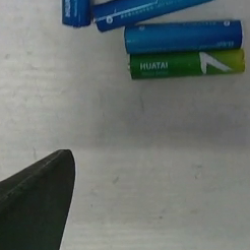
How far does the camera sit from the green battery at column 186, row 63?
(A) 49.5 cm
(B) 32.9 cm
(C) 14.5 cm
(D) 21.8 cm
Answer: (C)
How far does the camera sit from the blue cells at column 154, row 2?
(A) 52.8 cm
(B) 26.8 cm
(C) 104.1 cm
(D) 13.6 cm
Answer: (D)
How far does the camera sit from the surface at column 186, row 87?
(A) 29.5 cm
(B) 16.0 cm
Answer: (B)
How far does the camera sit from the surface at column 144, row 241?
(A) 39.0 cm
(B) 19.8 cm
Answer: (B)
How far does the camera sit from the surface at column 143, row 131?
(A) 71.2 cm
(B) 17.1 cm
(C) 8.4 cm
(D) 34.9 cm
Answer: (B)
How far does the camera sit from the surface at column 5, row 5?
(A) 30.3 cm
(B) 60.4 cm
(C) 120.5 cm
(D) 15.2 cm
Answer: (D)
